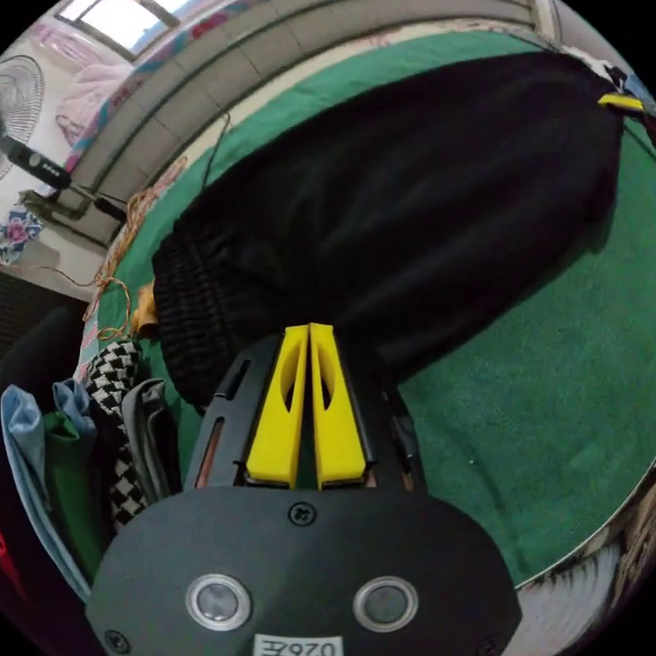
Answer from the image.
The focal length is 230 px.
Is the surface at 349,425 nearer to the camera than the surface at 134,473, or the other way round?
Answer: the surface at 349,425
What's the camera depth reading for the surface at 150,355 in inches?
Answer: 10.9 in
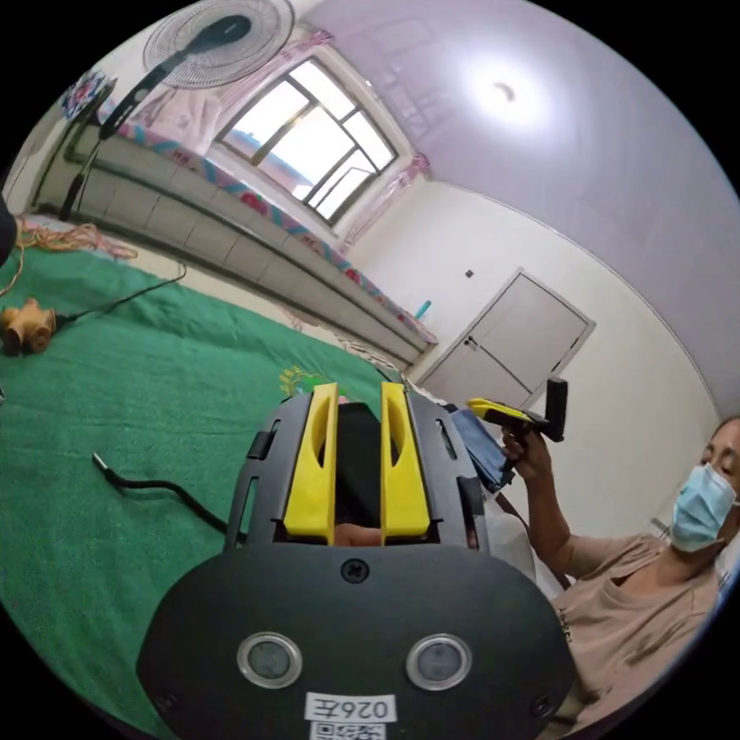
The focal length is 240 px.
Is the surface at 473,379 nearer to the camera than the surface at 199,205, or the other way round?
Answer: the surface at 199,205
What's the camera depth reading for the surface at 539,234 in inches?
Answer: 93.7 in
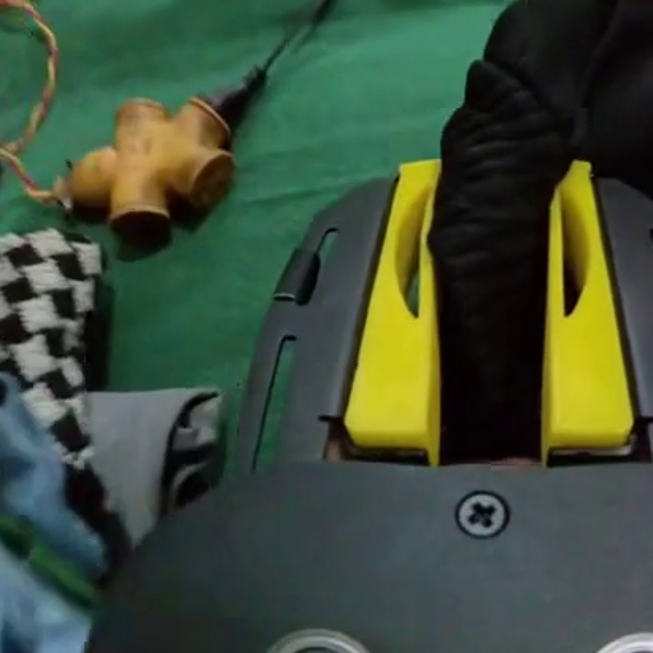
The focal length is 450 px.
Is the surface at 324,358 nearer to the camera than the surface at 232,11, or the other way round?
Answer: the surface at 324,358
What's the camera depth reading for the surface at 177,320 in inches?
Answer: 10.1 in
